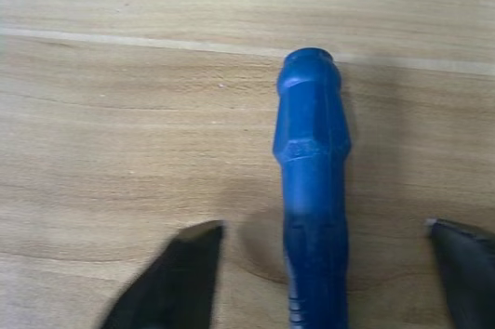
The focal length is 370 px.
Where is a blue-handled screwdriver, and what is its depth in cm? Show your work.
Location: (311, 147)
Endpoints: (283, 231), (347, 229)
Size in the image = √((347 − 283)² + (231 − 229)²) = 64 px
Real size ≈ 1.7 cm
Depth = focal length × real size / size in the image = 370 × 1.7 / 64 = 9.8 cm
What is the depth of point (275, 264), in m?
0.112
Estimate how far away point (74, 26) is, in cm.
14.0
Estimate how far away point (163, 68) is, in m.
0.132
